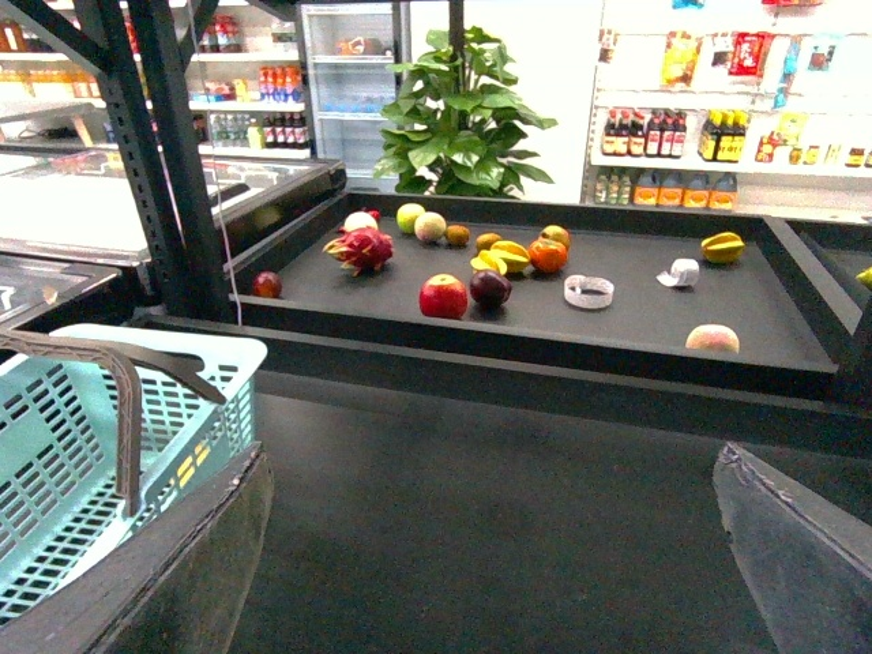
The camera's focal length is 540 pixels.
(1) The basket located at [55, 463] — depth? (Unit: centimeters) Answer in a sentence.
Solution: From the look of it, the basket located at [55, 463] is 6.2 centimetres from the camera.
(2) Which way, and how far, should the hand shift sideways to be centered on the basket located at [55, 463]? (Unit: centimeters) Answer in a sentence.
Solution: Laterally, the basket located at [55, 463] lies away from the gripper tips by 5.2 centimetres to the left.
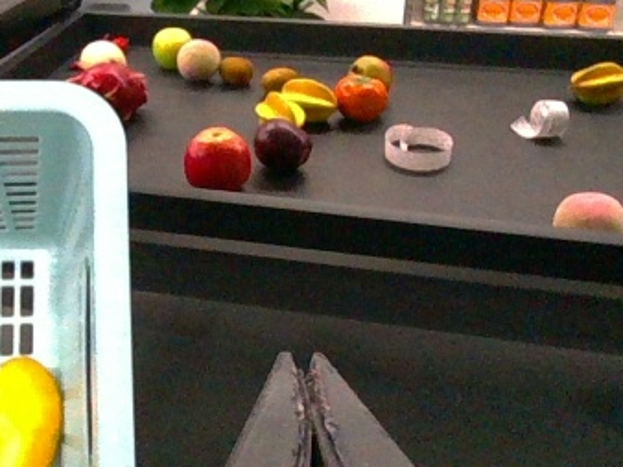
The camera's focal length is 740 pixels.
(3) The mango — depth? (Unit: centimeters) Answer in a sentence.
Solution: From the look of it, the mango is 45.3 centimetres from the camera.
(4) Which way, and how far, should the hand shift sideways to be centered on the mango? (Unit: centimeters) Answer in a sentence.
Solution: Laterally, the mango lies away from the gripper tips by 14.6 centimetres to the left.
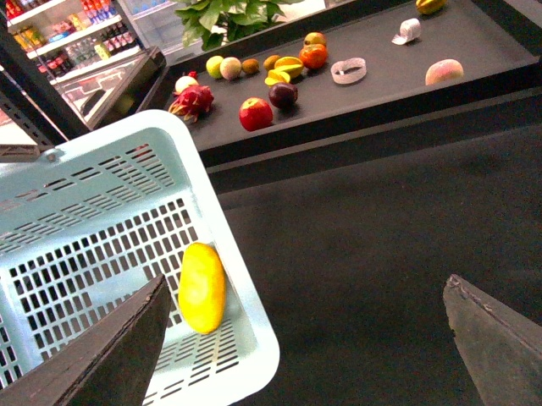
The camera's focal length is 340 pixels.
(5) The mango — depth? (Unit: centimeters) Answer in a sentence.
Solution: From the look of it, the mango is 43.4 centimetres from the camera.
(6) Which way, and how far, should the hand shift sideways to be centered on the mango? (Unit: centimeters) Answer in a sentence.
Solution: Laterally, the mango lies away from the gripper tips by 9.8 centimetres to the left.
